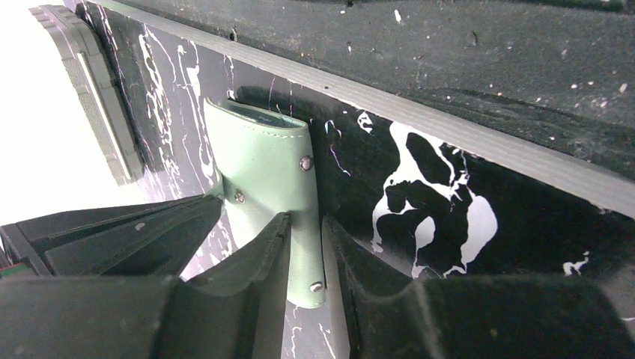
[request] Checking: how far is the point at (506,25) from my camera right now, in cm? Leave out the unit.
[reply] 8.1
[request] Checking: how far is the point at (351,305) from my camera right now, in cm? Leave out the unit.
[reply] 6.4
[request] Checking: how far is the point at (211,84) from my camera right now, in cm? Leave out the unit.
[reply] 18.4
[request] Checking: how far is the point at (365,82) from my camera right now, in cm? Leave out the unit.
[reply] 12.4
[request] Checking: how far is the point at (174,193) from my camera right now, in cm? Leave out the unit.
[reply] 38.2
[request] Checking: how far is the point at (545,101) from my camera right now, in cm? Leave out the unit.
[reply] 8.2
